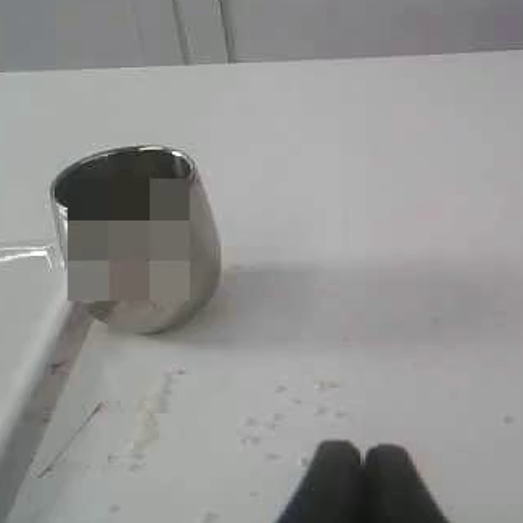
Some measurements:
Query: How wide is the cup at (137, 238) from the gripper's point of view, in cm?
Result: 7.3 centimeters
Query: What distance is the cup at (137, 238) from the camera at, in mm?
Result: 376 millimeters
